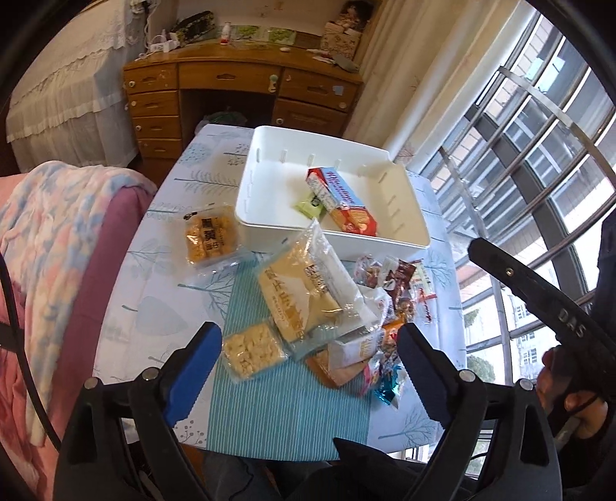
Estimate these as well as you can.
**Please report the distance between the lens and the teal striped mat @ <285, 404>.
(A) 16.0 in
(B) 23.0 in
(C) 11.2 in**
(C)

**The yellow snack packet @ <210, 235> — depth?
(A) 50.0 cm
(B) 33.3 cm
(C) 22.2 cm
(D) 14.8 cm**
(B)

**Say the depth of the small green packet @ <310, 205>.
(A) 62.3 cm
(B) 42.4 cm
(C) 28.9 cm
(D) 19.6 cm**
(B)

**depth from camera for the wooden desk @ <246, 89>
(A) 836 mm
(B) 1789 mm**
(A)

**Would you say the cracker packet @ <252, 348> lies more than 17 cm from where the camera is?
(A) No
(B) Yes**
(B)

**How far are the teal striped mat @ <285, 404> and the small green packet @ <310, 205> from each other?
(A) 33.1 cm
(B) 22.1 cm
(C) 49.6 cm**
(A)

